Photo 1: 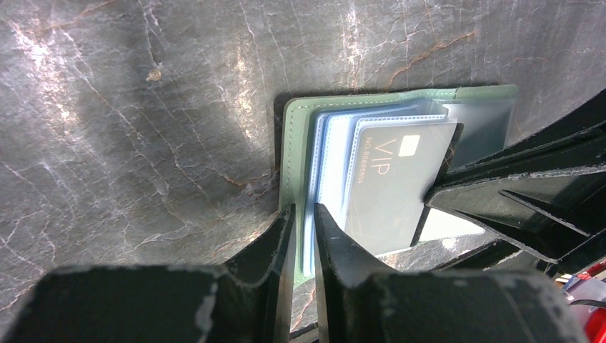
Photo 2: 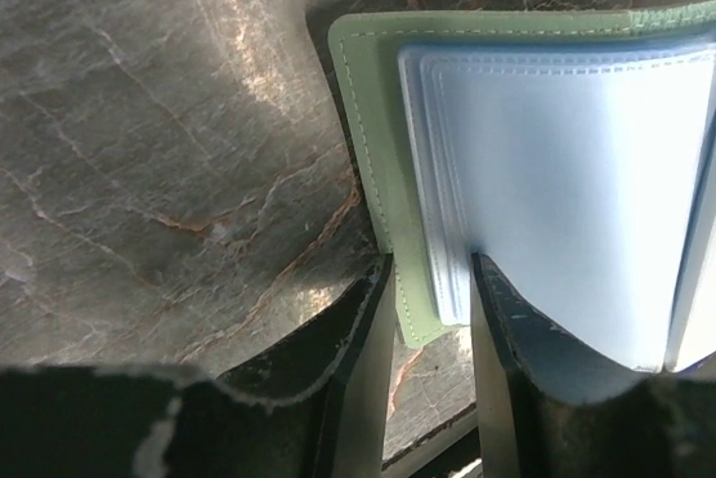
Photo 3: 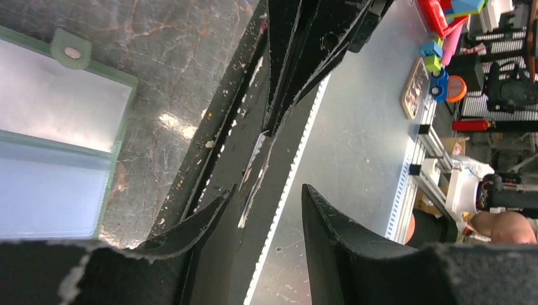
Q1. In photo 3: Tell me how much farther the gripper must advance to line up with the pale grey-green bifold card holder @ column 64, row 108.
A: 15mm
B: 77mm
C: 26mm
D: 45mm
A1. B

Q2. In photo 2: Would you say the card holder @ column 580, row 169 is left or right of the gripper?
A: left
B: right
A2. B

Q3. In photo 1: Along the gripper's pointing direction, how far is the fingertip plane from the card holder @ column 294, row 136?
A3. 16mm

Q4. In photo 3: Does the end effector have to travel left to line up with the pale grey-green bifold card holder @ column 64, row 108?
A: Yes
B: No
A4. A

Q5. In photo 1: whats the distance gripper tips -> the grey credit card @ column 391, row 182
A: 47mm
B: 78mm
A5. A

